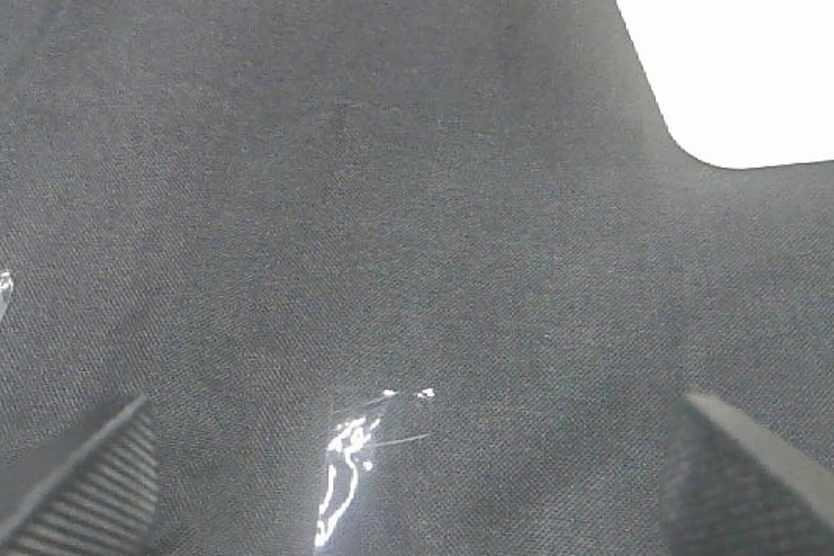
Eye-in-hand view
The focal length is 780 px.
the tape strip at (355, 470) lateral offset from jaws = left by 2.0 cm
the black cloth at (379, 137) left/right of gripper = left
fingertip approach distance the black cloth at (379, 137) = 32.7 cm
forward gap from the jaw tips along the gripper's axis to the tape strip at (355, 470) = 17.7 cm
